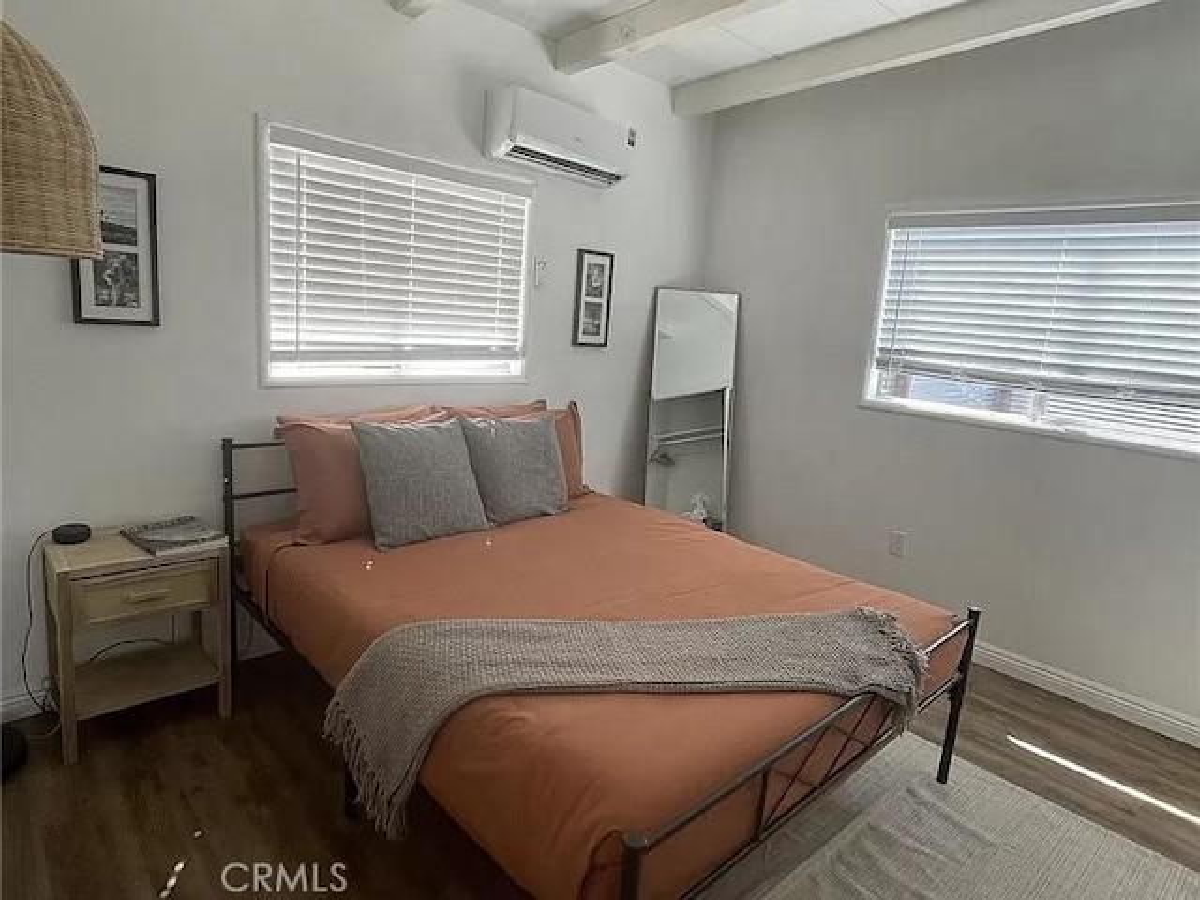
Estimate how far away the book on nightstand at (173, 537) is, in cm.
227.9
